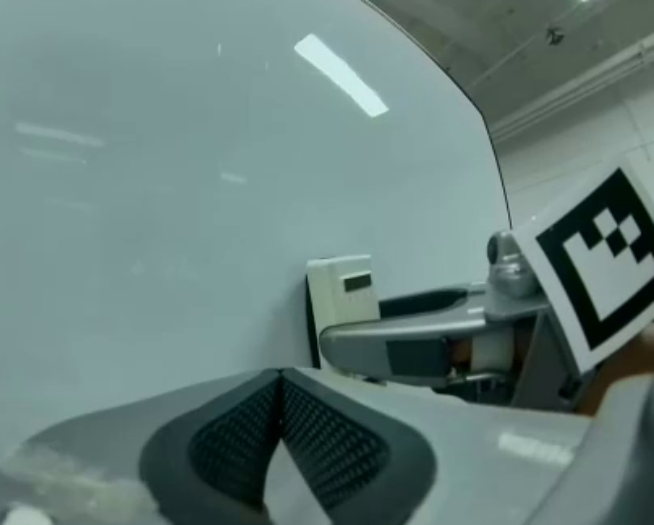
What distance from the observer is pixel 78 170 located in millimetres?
104

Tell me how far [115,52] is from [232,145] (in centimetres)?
13.7

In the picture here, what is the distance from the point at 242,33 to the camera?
0.626 ft

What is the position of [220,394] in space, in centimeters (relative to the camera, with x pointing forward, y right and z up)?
(7.6, -3.5, -4.8)

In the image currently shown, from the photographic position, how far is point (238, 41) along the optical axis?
7.41 inches

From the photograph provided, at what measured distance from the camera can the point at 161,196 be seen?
0.14m

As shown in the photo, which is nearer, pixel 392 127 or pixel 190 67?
pixel 190 67

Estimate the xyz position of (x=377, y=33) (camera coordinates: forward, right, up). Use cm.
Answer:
(37.8, 12.7, 44.7)

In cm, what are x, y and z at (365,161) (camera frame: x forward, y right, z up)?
(29.1, 5.0, 12.3)

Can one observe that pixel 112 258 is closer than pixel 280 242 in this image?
Yes

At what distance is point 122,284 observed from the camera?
125mm

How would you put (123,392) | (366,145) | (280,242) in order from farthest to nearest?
(366,145)
(280,242)
(123,392)

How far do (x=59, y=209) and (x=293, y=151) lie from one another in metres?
0.20

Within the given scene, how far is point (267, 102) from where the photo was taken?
0.21m

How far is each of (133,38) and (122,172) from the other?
0.457 ft

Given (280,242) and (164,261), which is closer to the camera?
(164,261)

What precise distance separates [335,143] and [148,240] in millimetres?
220

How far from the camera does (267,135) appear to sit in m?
0.20

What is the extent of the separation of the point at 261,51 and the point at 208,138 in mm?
140

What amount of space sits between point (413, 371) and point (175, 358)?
0.15 metres

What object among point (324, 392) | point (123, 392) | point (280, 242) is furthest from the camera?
point (280, 242)

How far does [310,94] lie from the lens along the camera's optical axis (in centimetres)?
24.4

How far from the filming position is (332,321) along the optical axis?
0.540 feet
